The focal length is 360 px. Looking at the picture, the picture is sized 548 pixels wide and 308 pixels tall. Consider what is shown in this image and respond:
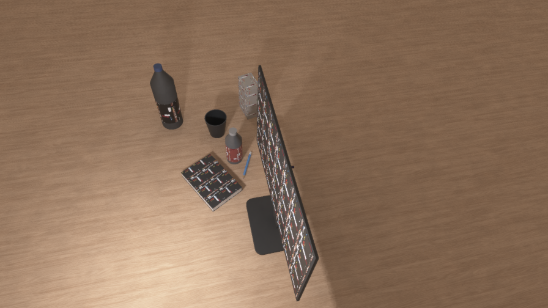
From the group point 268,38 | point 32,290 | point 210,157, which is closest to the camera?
point 32,290

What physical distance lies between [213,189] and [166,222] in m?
0.20

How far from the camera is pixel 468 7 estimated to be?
7.179 feet

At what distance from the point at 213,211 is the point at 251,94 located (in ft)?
1.61

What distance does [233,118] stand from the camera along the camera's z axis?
157.3 centimetres

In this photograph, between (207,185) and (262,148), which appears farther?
(207,185)

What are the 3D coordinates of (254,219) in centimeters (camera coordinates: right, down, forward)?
(-7.2, 23.6, 129.2)

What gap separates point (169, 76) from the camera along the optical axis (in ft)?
4.39

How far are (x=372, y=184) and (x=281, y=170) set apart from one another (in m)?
0.59

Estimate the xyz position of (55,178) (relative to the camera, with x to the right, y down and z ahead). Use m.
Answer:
(-0.828, 0.092, 1.356)

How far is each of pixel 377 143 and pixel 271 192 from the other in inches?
23.38

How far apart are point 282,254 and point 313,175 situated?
0.35 metres

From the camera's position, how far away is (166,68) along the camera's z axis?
1733 mm

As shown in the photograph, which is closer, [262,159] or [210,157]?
[262,159]

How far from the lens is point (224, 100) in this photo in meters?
1.63

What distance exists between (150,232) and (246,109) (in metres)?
0.63

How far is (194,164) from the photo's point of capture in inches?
54.95

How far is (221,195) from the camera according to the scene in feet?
4.34

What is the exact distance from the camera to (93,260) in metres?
1.19

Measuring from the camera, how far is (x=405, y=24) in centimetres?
205.0

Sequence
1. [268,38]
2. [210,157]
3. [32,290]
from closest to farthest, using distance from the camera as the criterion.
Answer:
[32,290], [210,157], [268,38]

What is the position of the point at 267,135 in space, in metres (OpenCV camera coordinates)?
(-0.020, -0.057, 1.098)

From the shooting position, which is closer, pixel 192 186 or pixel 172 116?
pixel 192 186
